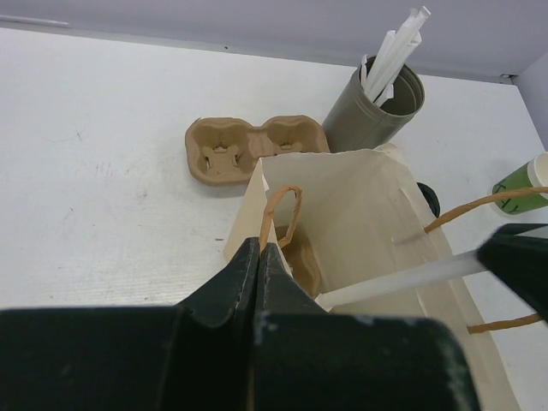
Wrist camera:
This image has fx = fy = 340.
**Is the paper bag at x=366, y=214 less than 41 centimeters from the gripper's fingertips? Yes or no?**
Yes

